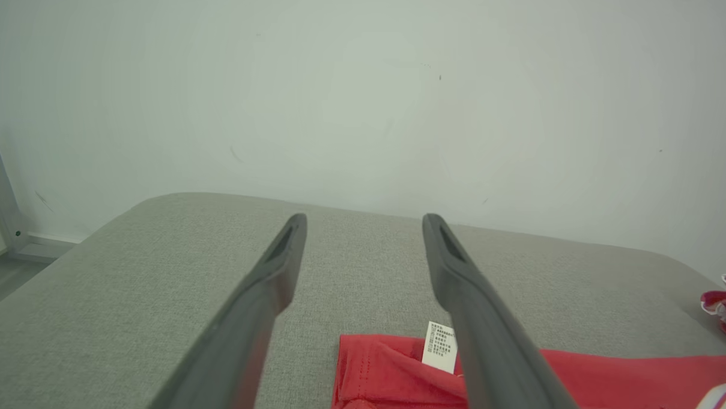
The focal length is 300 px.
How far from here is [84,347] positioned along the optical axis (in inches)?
8.62

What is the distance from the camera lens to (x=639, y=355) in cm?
29.5

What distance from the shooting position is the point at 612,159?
659 millimetres

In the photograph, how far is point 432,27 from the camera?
0.532m

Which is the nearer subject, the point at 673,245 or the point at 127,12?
the point at 127,12

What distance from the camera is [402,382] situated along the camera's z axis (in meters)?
0.208

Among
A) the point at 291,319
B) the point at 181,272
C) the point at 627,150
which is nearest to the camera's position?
the point at 291,319

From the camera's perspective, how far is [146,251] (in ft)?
1.065

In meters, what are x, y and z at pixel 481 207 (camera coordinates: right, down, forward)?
(0.273, 0.006, 0.693)

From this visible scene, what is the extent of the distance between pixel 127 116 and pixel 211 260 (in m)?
0.468

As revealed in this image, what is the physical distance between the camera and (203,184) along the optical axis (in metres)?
0.640

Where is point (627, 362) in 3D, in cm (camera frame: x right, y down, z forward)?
(23.7, 14.2, 26.2)

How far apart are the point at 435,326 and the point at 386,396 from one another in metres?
0.060

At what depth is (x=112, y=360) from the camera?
0.214m

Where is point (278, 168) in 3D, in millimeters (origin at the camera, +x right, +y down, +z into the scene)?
(-183, -76, 629)

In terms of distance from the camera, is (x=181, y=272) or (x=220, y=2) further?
(x=220, y=2)

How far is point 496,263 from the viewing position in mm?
406

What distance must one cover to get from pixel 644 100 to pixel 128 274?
94.5 cm

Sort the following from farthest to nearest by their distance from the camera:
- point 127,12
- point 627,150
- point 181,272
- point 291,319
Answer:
point 627,150, point 127,12, point 181,272, point 291,319

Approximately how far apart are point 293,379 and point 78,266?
0.880ft

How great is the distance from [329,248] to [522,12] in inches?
21.83

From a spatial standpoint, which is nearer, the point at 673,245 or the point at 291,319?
the point at 291,319

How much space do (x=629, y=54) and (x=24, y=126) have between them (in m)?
1.260
